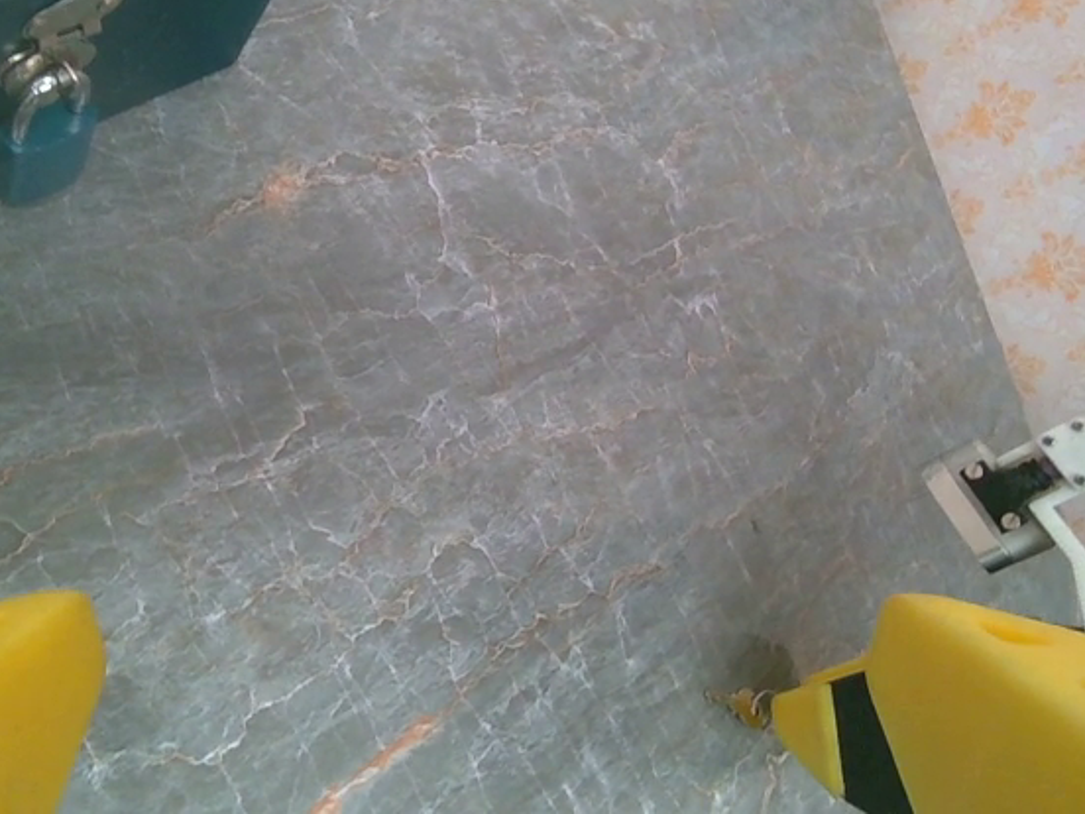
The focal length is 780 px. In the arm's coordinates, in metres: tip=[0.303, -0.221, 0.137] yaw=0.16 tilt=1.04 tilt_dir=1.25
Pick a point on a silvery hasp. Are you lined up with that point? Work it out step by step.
Silvery hasp: at (67, 24)
Going straight down, the gripper lands at: (171, 658)
Offset right in the picture ≈ -0.058 m
Offset up in the picture ≈ 0.117 m
Picture right, in the arm's axes = (cos(yaw), sin(yaw)) = (cos(0.16), sin(0.16)) = (0.987, 0.159)
Picture up, in the arm's axes = (-sin(yaw), cos(yaw)) = (-0.159, 0.987)
Move = offset right × picture right + offset up × picture up = -0.058 × (0.987, 0.159) + 0.117 × (-0.159, 0.987) = (-0.076, 0.106) m
Target = tip + move = (0.303, -0.221) + (-0.076, 0.106) = (0.227, -0.115) m
Length of the move = √((-0.076)² + 0.106²) = 0.130 m
Lined up (within 0.02 m)? 0.130 ≥ 0.02, so no
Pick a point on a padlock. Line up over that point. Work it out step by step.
Padlock: at (42, 152)
Going straight down, the gripper lands at: (171, 658)
Offset right in the picture ≈ -0.055 m
Offset up in the picture ≈ 0.111 m
Picture right, in the arm's axes = (cos(yaw), sin(yaw)) = (cos(0.16), sin(0.16)) = (0.987, 0.159)
Picture up, in the arm's axes = (-sin(yaw), cos(yaw)) = (-0.159, 0.987)
Move = offset right × picture right + offset up × picture up = -0.055 × (0.987, 0.159) + 0.111 × (-0.159, 0.987) = (-0.072, 0.101) m
Target = tip + move = (0.303, -0.221) + (-0.072, 0.101) = (0.231, -0.120) m
Length of the move = √((-0.072)² + 0.101²) = 0.124 m
Already lined up (within 0.02 m)? 0.124 ≥ 0.02, so no
